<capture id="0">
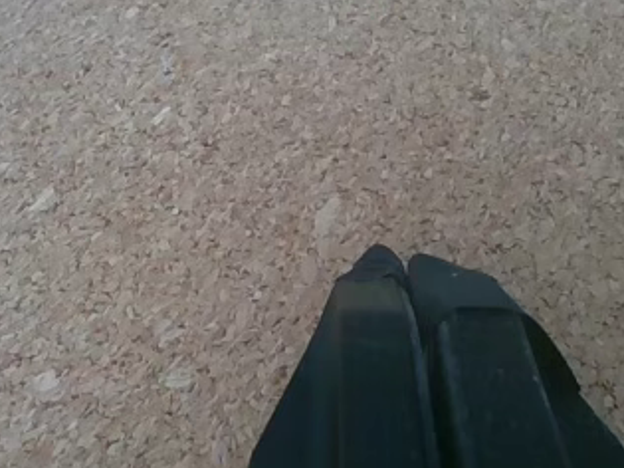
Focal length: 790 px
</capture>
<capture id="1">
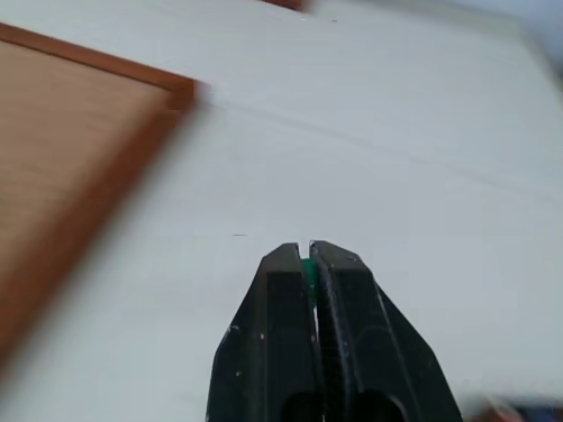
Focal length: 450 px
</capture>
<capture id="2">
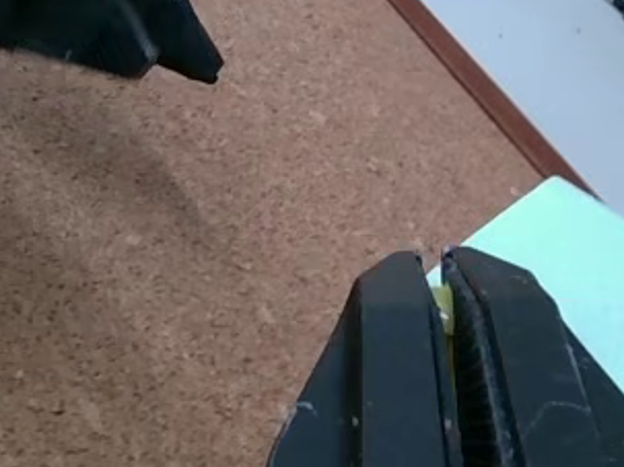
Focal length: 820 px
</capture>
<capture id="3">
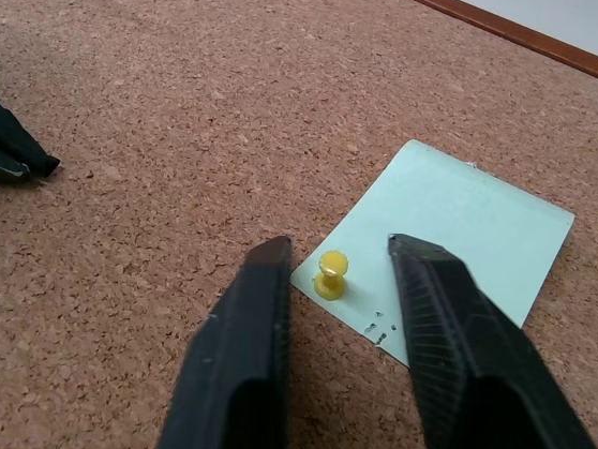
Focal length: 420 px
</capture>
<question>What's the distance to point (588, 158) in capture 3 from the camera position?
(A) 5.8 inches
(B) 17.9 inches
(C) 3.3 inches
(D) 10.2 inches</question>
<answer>A</answer>
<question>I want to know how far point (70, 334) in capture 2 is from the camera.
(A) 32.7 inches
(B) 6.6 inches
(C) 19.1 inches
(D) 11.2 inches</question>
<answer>B</answer>
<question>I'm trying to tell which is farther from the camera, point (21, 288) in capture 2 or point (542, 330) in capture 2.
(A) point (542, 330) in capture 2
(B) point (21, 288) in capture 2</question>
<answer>B</answer>
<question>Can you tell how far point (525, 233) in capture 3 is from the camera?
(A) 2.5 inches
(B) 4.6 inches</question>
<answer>B</answer>
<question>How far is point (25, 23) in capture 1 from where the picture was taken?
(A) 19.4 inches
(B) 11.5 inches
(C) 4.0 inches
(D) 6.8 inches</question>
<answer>B</answer>
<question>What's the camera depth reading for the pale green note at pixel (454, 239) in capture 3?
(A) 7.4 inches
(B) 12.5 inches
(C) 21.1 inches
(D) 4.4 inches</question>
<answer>D</answer>
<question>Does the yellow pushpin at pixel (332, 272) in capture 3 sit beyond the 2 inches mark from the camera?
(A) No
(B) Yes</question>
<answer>B</answer>
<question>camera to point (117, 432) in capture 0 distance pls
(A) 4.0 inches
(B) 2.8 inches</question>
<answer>A</answer>
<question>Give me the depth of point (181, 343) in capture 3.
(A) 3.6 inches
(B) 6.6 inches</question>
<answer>A</answer>
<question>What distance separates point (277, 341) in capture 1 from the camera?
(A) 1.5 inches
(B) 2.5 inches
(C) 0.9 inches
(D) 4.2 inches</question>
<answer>B</answer>
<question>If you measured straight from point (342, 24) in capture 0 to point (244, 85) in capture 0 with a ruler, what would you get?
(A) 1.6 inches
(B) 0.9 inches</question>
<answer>B</answer>
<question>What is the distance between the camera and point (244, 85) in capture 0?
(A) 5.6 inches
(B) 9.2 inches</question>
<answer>A</answer>
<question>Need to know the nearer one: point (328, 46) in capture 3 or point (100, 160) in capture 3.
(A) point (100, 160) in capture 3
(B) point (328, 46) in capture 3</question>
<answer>A</answer>
